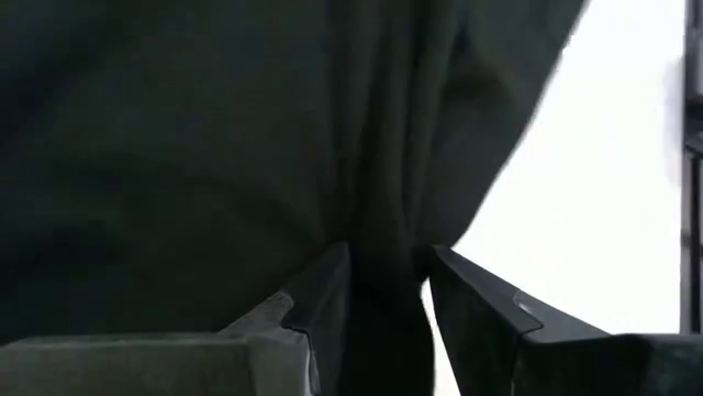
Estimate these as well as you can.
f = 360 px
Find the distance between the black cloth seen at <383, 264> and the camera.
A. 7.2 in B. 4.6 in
B. 4.6 in
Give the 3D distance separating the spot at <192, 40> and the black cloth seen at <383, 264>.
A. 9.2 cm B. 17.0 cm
A. 9.2 cm
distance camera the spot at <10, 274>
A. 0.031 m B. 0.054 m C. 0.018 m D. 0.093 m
D. 0.093 m
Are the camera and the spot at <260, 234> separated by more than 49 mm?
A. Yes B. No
A. Yes
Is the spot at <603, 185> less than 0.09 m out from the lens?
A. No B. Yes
A. No
